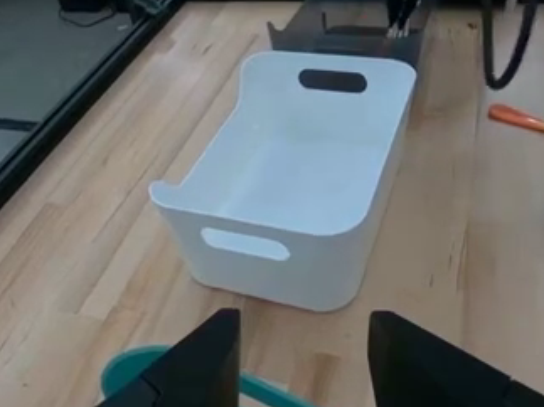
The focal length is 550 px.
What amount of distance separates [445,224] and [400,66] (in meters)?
0.123

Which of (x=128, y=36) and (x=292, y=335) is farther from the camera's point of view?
(x=128, y=36)

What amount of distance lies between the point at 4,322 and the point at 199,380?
1.193 ft

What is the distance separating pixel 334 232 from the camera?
0.295 m

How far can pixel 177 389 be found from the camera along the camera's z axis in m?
0.069

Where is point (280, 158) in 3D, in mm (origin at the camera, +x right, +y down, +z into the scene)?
(7, -38, 480)

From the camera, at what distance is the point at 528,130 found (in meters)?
0.476

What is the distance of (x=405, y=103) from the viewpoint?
38.8 centimetres

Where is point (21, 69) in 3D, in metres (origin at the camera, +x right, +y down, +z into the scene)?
(-1.267, -0.672, 2.775)

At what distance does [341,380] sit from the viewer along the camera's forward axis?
12.52 inches

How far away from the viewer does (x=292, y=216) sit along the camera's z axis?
0.426 metres

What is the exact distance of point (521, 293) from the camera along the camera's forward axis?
35.0 cm

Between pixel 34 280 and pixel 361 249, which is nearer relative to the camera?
pixel 361 249

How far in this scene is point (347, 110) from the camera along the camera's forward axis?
0.462 m

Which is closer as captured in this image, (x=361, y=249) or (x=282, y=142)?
(x=361, y=249)

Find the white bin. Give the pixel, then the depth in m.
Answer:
(293, 174), 0.463 m

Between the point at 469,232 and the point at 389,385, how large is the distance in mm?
327

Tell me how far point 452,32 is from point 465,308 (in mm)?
382
